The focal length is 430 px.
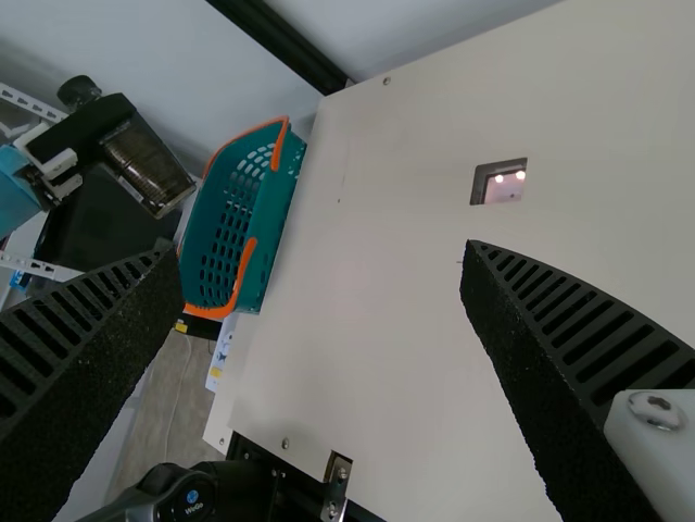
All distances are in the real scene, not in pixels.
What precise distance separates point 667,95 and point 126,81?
3.616 feet

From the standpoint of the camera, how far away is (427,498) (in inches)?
16.47

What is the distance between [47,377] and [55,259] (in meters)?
1.256

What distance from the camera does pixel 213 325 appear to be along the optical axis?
1547mm

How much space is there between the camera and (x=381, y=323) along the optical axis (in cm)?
53.0

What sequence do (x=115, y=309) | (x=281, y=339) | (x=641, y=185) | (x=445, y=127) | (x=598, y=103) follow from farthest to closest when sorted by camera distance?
1. (x=281, y=339)
2. (x=445, y=127)
3. (x=598, y=103)
4. (x=641, y=185)
5. (x=115, y=309)

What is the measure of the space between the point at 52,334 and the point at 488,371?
40.0 cm

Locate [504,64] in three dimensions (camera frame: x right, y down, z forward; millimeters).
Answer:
(192, -240, 520)

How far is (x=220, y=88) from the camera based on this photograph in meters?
0.980

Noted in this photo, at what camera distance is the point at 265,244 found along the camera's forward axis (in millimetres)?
725

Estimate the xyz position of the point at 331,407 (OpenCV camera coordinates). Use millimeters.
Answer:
(-21, 187, 545)

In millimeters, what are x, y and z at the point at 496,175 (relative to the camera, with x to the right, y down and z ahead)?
(167, -96, 480)

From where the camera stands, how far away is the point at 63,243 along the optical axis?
3.662 feet

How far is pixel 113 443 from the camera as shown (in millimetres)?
2530

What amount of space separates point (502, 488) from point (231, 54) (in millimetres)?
860

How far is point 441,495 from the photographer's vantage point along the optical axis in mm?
410

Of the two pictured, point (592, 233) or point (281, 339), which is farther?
point (281, 339)

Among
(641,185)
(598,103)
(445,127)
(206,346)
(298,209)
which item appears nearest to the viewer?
(641,185)

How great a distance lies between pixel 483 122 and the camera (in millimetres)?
515

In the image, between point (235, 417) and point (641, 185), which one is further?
point (235, 417)

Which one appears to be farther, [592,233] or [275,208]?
[275,208]

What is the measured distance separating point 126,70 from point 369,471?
1.012m

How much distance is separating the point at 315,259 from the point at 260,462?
0.304 m
